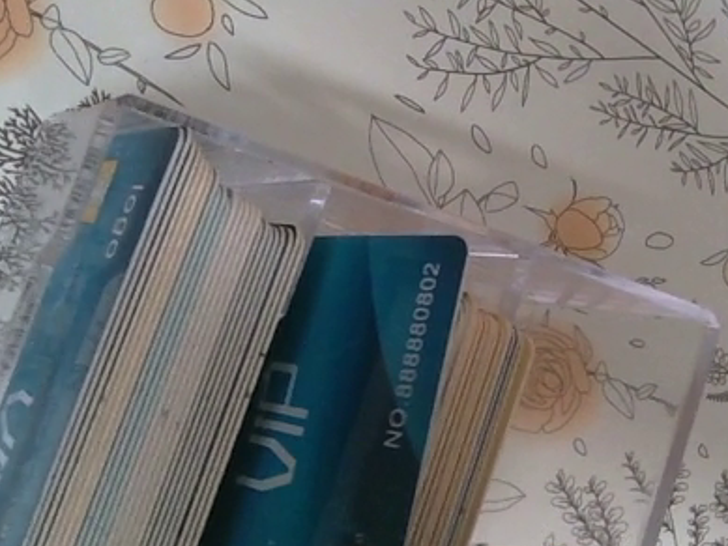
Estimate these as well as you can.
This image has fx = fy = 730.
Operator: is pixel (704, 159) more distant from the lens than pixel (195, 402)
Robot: yes
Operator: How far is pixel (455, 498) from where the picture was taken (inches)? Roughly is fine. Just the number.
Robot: 4
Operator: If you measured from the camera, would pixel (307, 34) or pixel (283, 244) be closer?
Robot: pixel (283, 244)
